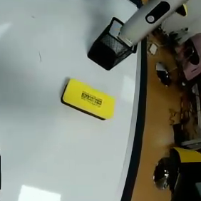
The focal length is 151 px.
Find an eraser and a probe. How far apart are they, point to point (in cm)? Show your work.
Eraser: at (88, 99), depth: about 29.8 cm
Probe: at (159, 11), depth: about 22.4 cm
Offset in the image plane: about 20.7 cm
Depth offset = 29.8 - 22.4 = 7.4 cm
Distance = sqrt(offset in the image plane^2 + depth offset^2) = sqrt(20.7^2 + 7.4^2) = 22.0 cm
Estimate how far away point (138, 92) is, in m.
0.404
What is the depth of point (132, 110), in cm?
36.9
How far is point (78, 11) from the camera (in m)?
0.431
